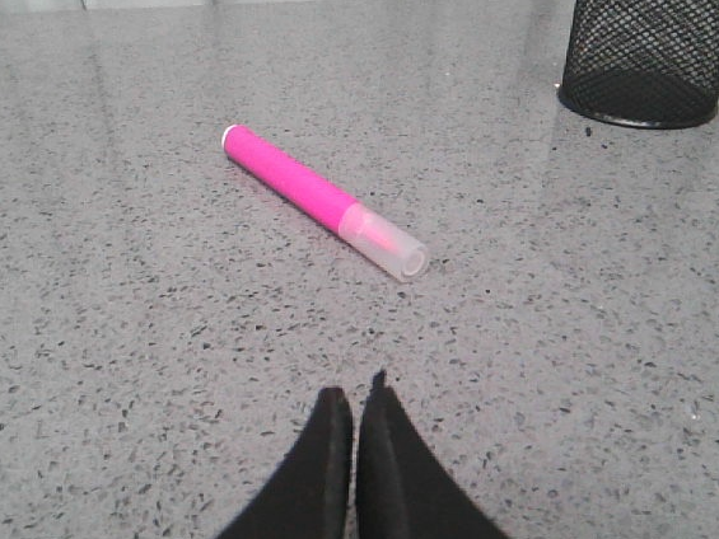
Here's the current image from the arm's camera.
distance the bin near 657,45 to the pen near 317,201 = 0.188 metres
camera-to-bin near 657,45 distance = 0.302 metres
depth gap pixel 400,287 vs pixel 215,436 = 0.050 metres
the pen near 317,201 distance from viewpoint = 0.245 metres
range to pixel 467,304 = 0.211 metres
